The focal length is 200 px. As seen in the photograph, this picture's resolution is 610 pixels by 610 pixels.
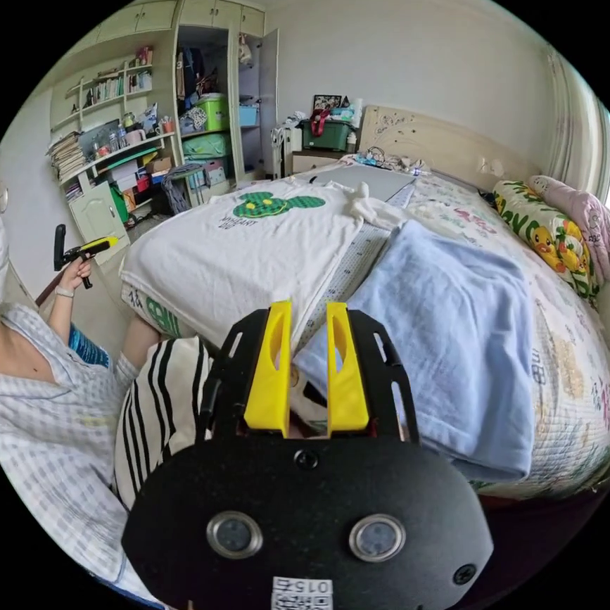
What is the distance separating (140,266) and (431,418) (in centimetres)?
74.4

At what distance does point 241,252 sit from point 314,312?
23.6 centimetres

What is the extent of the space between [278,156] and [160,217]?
1.877 meters

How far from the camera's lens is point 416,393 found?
21.5 centimetres

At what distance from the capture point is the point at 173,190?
1780mm

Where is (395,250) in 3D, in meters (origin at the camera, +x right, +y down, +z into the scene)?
(0.183, -0.110, 0.373)

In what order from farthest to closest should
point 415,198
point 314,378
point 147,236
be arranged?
point 415,198
point 147,236
point 314,378

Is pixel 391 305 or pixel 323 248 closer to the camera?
pixel 391 305

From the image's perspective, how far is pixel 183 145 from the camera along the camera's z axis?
1.850 m

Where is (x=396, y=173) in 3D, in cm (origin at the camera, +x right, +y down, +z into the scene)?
(85.0, -123.2, 151.0)

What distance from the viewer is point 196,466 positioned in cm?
4.0

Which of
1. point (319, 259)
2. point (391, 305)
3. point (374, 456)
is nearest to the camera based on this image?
point (374, 456)

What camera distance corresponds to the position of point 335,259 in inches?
17.51

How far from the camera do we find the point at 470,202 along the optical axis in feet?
3.714

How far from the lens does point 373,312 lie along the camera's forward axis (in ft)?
0.983

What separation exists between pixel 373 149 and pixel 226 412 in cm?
268.2

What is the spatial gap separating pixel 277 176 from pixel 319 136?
2.733 feet

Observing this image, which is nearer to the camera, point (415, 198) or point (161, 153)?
point (415, 198)

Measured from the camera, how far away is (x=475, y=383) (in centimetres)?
20.8

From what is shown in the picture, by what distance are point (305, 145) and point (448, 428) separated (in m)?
3.119

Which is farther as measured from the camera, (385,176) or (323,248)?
(385,176)

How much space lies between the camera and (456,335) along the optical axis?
241mm

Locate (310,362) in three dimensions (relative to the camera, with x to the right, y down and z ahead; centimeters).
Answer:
(0.7, 7.5, 25.4)
